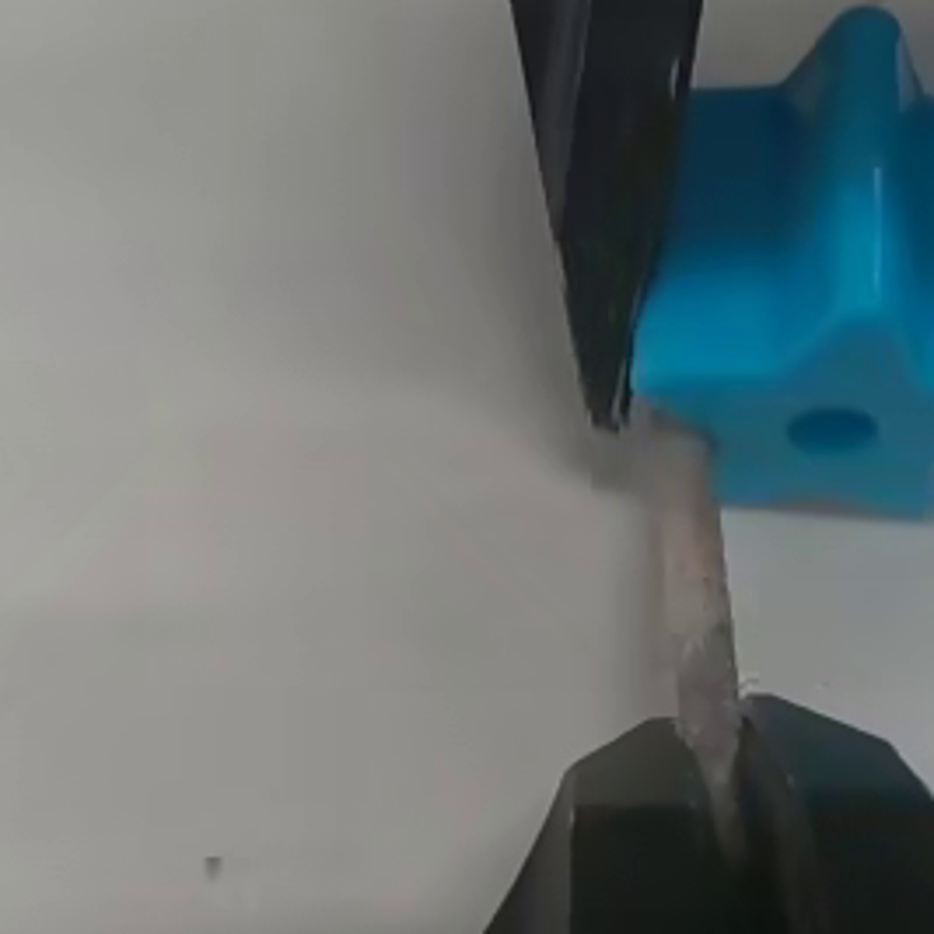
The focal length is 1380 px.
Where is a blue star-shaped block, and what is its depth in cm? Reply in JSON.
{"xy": [837, 267], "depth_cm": 9.5}
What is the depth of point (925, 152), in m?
0.104
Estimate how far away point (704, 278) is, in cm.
10.2
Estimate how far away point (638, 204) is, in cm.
9.9
